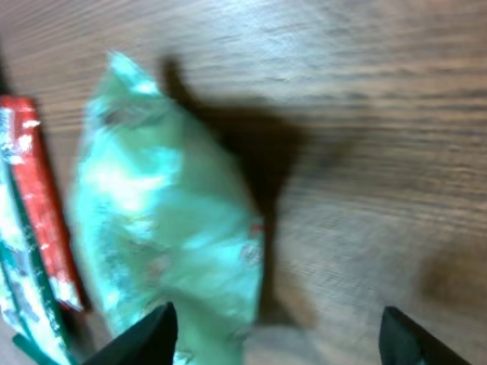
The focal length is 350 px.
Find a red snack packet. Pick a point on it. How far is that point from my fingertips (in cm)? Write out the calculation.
Where the fingertips would meet: pixel (277, 323), depth ≈ 9.5 cm
Red snack packet: pixel (17, 109), depth ≈ 20.1 cm
Forward = object depth − fingertip depth = 20.1 − 9.5 = 10.6 cm
Right of the fingertips ≈ -15.0 cm
Down from the fingertips ≈ -8.3 cm
Distance = √(forward² + right² + down²) = √(10.6² + (-15.0)² + (-8.3)²) = 20.2 cm
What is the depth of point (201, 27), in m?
0.11
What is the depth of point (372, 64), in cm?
8.7
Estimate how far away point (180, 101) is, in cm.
13.1
